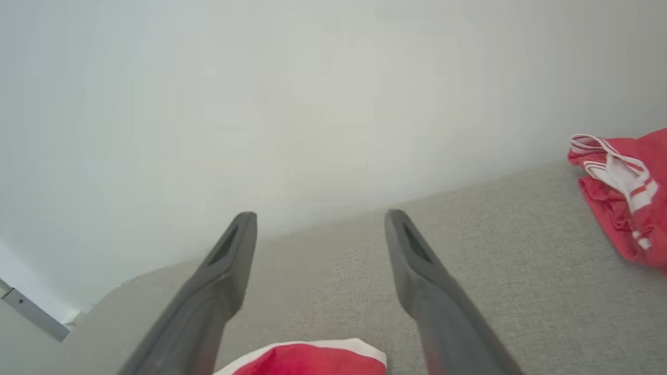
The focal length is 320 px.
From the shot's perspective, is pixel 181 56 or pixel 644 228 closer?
pixel 644 228

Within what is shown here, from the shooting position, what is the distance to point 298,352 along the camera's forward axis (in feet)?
0.745

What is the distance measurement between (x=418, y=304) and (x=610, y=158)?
32.8 cm

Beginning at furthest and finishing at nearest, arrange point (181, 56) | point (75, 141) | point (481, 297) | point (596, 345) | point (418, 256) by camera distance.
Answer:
point (75, 141)
point (181, 56)
point (481, 297)
point (596, 345)
point (418, 256)

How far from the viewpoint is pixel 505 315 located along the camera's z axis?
9.45 inches

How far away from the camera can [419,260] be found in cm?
8.5

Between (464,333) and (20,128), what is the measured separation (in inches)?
39.39

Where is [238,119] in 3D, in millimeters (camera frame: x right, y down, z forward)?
(-174, -124, 603)

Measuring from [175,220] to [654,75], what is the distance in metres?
0.909

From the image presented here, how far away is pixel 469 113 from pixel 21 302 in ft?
4.770

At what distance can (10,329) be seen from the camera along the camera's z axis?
0.975 meters

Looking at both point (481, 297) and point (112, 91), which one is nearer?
point (481, 297)

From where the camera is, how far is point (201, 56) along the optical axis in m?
0.560

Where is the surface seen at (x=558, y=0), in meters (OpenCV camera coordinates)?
(0.291, -0.242, 0.428)

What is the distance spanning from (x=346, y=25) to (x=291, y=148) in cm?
22.3

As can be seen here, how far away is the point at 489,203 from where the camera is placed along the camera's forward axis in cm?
36.9

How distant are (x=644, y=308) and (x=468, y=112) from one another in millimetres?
371

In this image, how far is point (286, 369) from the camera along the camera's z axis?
0.721 feet

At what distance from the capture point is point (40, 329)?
41.30 inches

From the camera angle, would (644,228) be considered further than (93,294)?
No

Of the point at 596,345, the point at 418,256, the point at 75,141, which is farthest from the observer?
the point at 75,141

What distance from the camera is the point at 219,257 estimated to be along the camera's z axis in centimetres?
8.8

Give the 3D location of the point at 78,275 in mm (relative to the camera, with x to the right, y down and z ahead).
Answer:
(-788, 270, 963)
